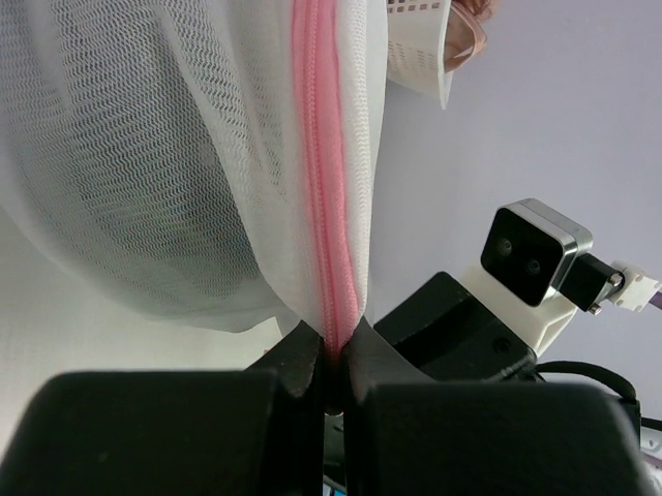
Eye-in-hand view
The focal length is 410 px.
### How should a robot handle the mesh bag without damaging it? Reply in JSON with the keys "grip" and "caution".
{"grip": "hold it by the sturdier zip edging", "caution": "lift gently and avoid snagging or tearing the thin mesh"}

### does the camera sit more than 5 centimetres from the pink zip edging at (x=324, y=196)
yes

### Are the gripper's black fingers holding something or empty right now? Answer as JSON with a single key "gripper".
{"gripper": "holding something"}

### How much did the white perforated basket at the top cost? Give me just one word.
Unknown

